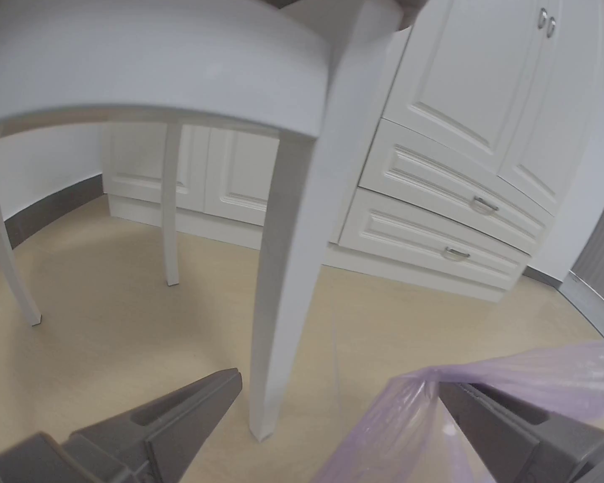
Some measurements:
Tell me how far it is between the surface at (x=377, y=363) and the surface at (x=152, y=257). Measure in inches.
roughly 24.0in
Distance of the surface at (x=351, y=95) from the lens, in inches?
I'd say 3.0in.
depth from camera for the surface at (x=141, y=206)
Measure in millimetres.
Its depth is about 632mm.
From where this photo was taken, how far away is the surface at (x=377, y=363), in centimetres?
It's roughly 37.8cm from the lens.
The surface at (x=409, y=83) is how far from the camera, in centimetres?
Roughly 42.6cm.
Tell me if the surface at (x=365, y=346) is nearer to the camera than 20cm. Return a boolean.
false
